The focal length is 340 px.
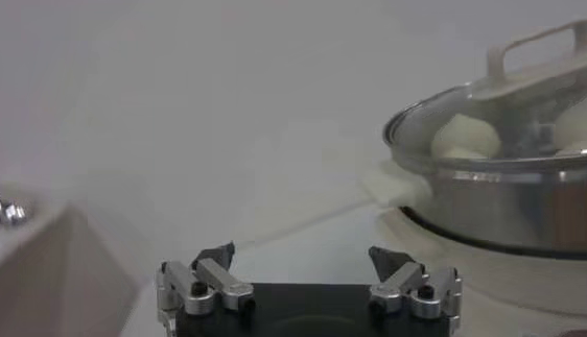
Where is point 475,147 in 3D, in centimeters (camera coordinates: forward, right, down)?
(37.7, 20.0, -2.3)

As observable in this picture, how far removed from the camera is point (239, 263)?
0.617 m

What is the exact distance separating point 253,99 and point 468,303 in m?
0.446

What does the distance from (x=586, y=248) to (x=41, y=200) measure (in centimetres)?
75.7

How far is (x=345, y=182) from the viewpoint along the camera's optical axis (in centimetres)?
67.1

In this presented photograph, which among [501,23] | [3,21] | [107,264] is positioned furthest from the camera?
[107,264]

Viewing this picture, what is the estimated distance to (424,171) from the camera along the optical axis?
28.1cm

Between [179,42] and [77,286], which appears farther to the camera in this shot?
[77,286]

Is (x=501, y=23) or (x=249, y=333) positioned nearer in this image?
(x=249, y=333)

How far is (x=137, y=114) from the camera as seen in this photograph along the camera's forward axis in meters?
0.593

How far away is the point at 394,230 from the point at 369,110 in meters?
0.333

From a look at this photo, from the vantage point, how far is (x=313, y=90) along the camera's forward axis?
2.011ft

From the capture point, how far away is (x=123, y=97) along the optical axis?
0.583m

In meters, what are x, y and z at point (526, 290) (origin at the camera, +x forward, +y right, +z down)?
(0.261, 0.178, 0.093)

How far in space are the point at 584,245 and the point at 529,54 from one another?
549mm

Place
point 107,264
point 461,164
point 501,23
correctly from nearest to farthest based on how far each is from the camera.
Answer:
point 461,164, point 501,23, point 107,264

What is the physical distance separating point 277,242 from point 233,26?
0.387 m

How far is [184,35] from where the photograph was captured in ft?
1.840

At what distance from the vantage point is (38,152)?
59.5 cm

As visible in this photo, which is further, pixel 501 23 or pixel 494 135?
pixel 501 23

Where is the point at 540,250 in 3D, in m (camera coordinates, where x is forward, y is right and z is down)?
(0.236, 0.170, 0.057)

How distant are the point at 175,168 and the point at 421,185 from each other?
47.2 centimetres

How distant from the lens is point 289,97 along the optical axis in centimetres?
61.3
